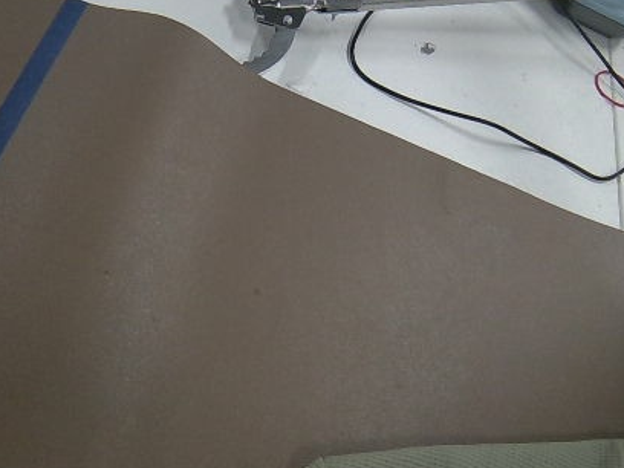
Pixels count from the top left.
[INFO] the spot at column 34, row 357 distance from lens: 10 inches.
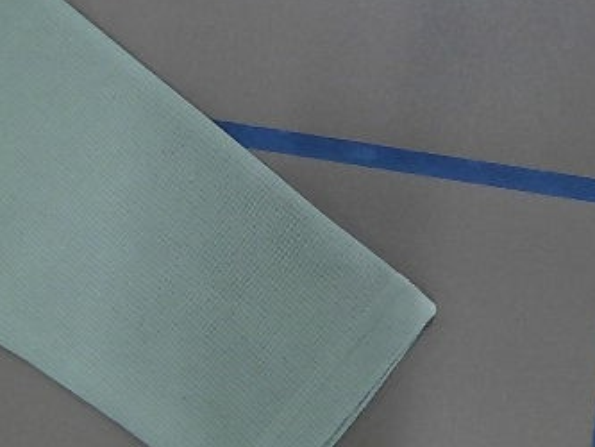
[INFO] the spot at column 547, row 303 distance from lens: 13 inches.
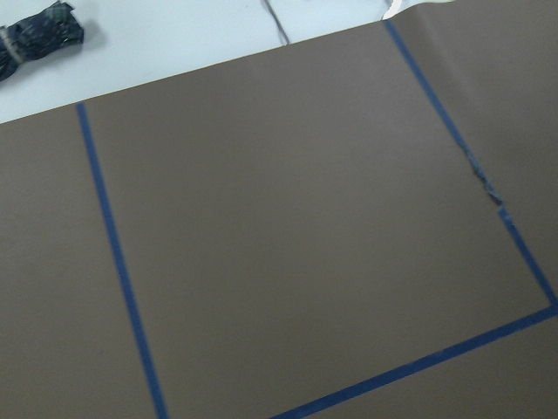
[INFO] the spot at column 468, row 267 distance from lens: 16 inches.
